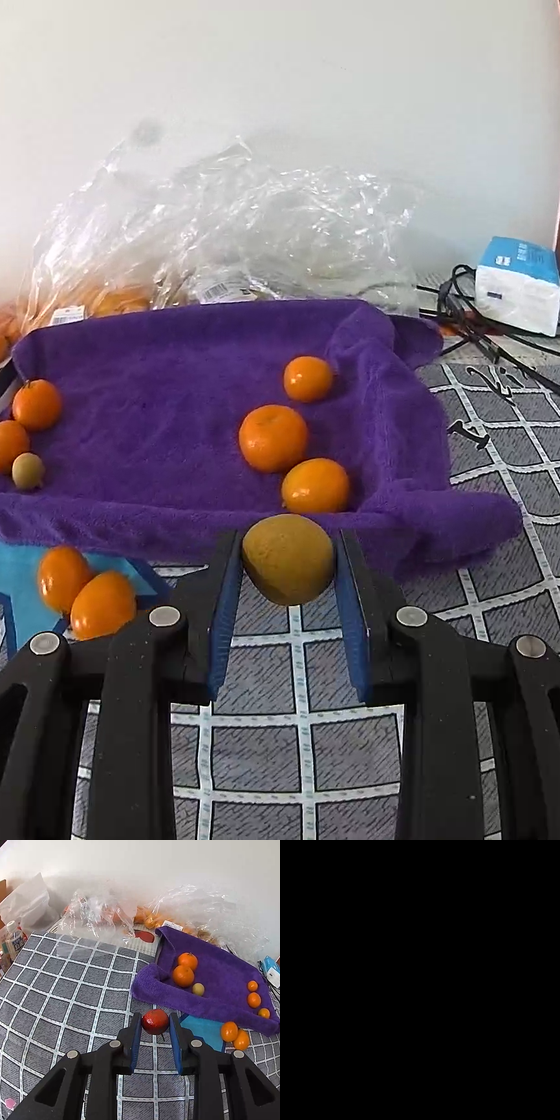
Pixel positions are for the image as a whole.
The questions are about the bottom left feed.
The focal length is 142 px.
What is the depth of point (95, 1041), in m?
0.155
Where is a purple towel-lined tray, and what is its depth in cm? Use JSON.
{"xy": [221, 968], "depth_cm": 35.1}
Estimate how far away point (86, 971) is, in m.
0.221
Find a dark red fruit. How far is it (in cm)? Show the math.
Position in the image: (155, 1021)
Opposite edges: (155, 1009), (155, 1035)
Apparent size = 1035 - 1009 = 26 px
Real size: about 2.1 cm
Depth = focal length * real size / apparent size = 142 * 2.1 / 26 = 11.5 cm
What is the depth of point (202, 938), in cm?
39.5
